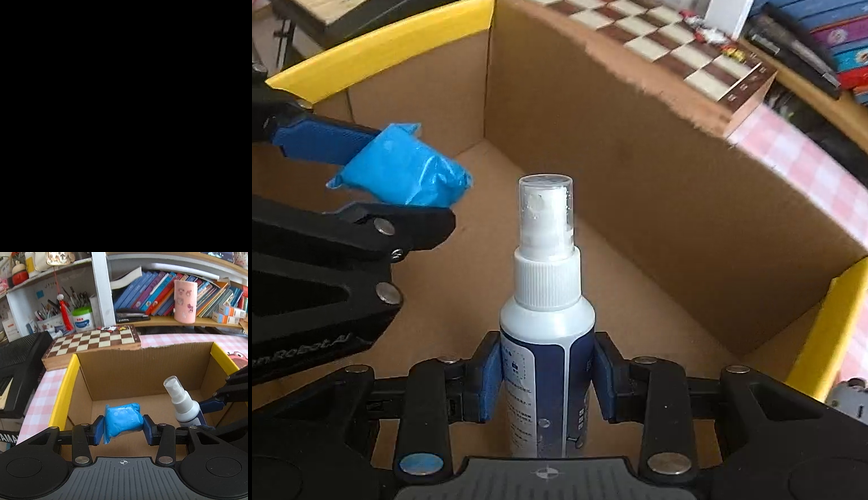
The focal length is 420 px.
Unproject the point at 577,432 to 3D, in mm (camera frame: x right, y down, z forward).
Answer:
(6, 61, 133)

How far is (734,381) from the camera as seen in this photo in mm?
83

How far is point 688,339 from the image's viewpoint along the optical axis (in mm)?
234

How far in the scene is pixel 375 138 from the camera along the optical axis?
0.15 metres

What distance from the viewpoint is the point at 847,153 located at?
1.284 feet

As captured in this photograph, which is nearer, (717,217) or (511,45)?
(717,217)

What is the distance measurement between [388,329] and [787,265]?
200mm

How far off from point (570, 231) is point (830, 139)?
43.6 centimetres

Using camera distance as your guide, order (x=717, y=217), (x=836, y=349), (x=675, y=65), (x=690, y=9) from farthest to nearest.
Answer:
1. (x=690, y=9)
2. (x=675, y=65)
3. (x=717, y=217)
4. (x=836, y=349)

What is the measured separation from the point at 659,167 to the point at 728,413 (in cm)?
13.7

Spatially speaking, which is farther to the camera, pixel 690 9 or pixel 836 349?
pixel 690 9

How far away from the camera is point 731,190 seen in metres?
0.17

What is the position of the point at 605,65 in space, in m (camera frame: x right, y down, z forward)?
(0.022, -0.086, 0.184)

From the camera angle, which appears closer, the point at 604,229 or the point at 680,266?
the point at 680,266

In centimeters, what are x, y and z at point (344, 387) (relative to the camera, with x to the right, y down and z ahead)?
(-4.5, 2.9, 7.7)

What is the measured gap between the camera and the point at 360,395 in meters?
0.07

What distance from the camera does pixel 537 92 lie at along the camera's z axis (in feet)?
0.74

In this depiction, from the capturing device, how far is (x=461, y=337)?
0.709 feet

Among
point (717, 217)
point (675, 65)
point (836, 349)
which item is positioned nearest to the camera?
point (836, 349)

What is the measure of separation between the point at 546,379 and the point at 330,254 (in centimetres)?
7.1

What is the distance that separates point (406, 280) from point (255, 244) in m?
0.15

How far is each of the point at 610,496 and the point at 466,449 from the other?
157 mm

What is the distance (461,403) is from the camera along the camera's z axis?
0.09m
